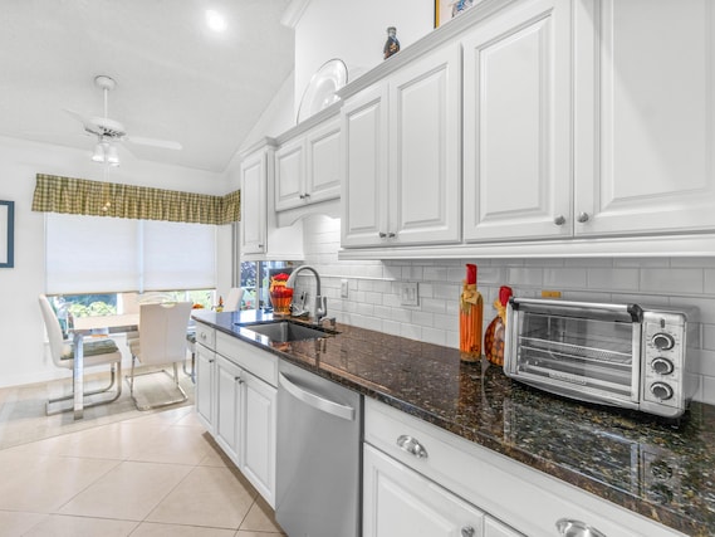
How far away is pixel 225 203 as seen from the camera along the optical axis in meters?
5.10

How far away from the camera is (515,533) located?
80 cm

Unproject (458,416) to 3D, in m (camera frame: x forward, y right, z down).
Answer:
(0.94, 0.26, 0.38)

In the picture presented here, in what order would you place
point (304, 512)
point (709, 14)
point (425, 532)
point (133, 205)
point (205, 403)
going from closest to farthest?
1. point (709, 14)
2. point (425, 532)
3. point (304, 512)
4. point (205, 403)
5. point (133, 205)

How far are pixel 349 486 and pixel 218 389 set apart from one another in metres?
1.39

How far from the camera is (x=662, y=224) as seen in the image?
86cm

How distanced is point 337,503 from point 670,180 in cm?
139

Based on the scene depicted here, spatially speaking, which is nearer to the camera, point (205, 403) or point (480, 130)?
point (480, 130)

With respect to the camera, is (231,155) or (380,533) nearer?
(380,533)

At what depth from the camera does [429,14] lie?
74.9 inches

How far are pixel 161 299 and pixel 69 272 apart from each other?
3.26 ft

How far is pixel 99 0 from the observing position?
2740mm

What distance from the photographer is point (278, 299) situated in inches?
106

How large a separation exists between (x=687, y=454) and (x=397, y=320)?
1.33 meters

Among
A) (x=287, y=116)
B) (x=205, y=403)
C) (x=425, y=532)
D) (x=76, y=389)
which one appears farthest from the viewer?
(x=287, y=116)

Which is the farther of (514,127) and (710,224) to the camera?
(514,127)

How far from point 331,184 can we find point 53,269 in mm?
3846

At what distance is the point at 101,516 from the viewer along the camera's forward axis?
1960mm

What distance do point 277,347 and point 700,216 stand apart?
1504 mm

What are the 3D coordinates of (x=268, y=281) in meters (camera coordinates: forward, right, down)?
(3.70, -0.89, 0.13)

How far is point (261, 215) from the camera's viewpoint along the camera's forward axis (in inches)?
105

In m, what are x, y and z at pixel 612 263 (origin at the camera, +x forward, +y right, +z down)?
(1.21, 0.84, -0.02)

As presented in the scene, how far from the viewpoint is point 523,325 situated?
1165mm
